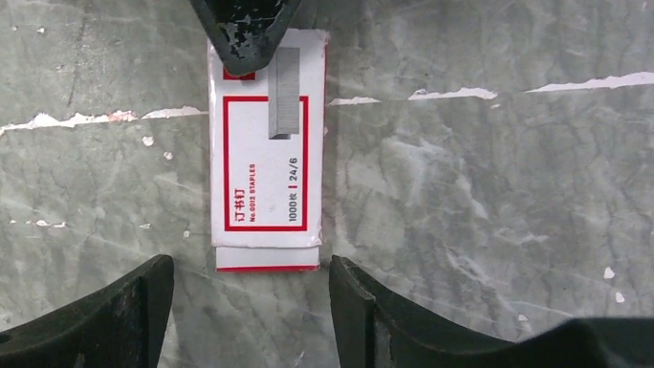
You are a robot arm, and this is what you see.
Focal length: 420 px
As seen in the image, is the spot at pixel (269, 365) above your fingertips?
no
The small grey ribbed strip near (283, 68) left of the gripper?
no
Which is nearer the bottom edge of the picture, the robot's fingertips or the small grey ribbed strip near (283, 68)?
the robot's fingertips
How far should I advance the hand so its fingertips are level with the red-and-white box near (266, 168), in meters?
0.015 meters
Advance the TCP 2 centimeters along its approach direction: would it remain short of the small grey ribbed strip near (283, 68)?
yes
